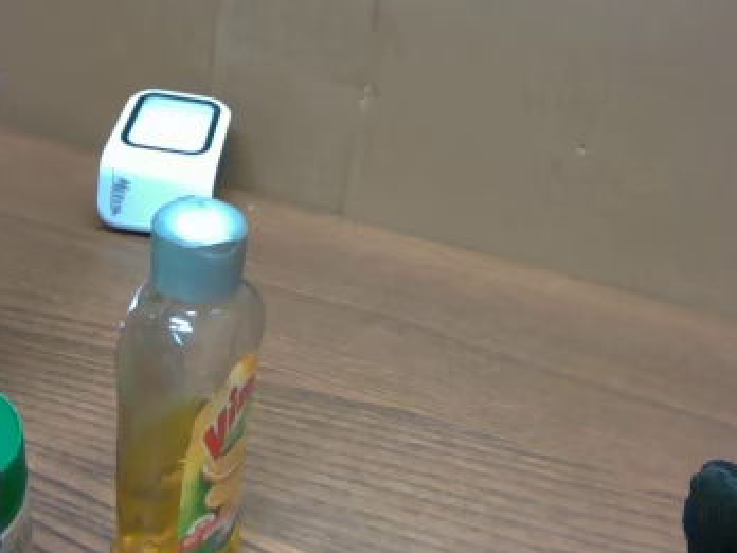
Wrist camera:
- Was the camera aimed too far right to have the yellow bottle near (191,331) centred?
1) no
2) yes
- 2
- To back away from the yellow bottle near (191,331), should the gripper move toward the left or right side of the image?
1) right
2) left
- 1
